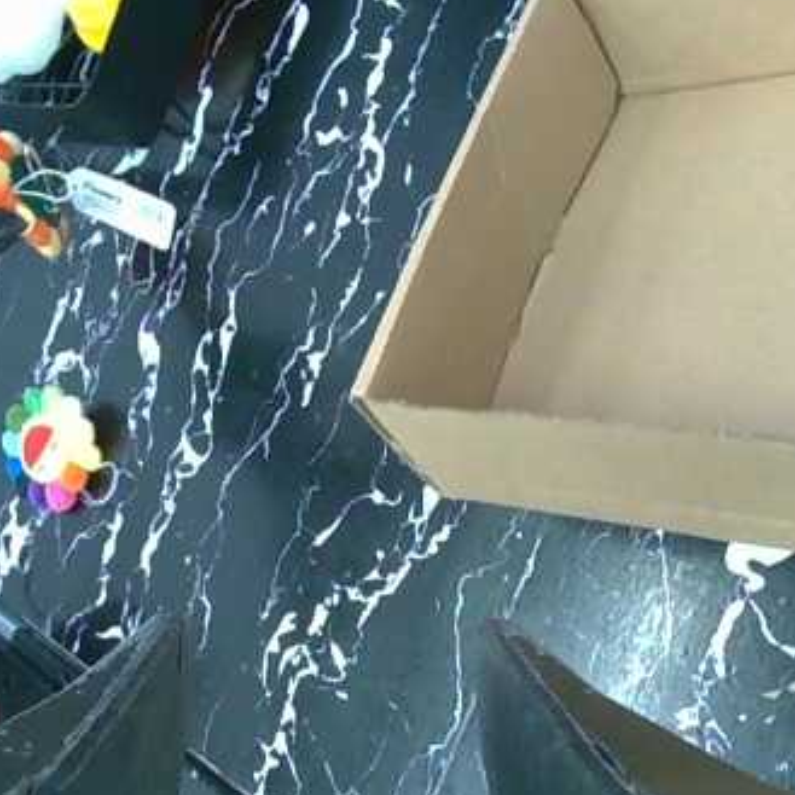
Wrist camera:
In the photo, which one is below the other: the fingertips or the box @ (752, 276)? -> The fingertips.
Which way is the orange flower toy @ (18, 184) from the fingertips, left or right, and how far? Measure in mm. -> 167 millimeters to the left.
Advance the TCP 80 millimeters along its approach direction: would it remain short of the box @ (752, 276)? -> Yes.
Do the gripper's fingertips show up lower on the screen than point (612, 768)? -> No.
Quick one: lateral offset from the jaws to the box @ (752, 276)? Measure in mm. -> 138 millimeters to the right.
